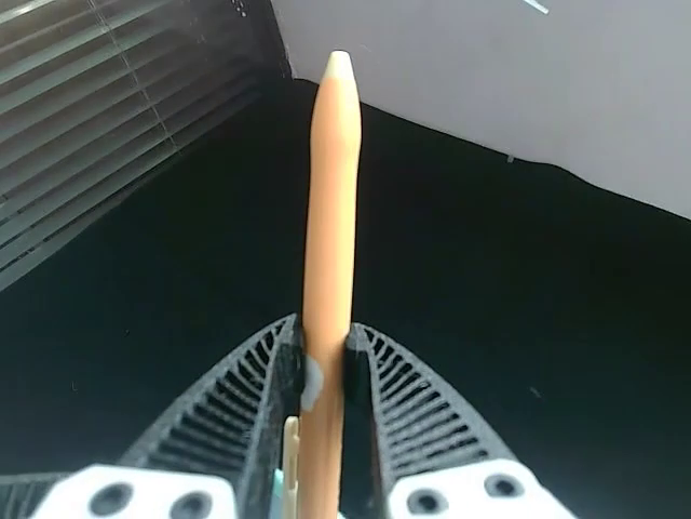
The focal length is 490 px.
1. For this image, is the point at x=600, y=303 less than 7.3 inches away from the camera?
no
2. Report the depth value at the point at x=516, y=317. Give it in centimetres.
42.6 centimetres
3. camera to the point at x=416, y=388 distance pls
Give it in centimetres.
10.5 centimetres
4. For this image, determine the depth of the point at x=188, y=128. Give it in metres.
0.733 metres
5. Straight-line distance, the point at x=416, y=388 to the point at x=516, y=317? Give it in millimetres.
350 millimetres
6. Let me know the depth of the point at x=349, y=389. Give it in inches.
5.1 inches
